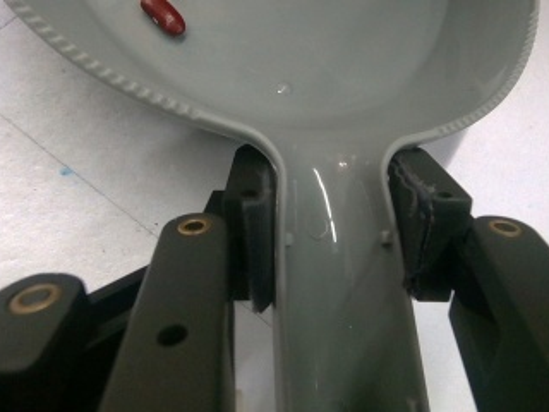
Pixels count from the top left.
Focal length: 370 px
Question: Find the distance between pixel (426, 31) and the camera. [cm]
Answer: About 13.2 cm

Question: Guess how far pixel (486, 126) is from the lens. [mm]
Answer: About 148 mm

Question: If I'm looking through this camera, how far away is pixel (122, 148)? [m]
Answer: About 0.116 m

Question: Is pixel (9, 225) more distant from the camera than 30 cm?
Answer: No

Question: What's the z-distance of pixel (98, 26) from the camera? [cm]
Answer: About 10.1 cm

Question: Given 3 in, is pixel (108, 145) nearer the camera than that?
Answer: No

